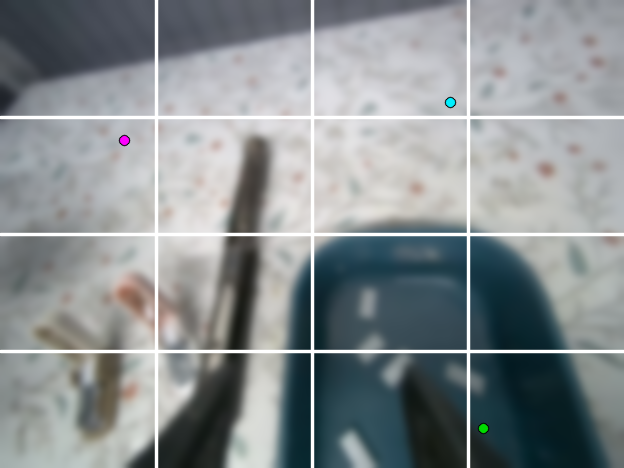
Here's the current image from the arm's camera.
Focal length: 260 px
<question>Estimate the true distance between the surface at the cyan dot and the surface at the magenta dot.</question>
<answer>The actual distance between the surface at the cyan dot and the surface at the magenta dot is close to 49.1 centimeters.</answer>
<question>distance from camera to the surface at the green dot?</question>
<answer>The z-distance from the camera to the surface at the green dot is 18.5 centimeters.</answer>
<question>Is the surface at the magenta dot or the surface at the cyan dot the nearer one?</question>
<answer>Of the surface at the magenta dot and the surface at the cyan dot, the camera is closer to the surface at the cyan dot.</answer>
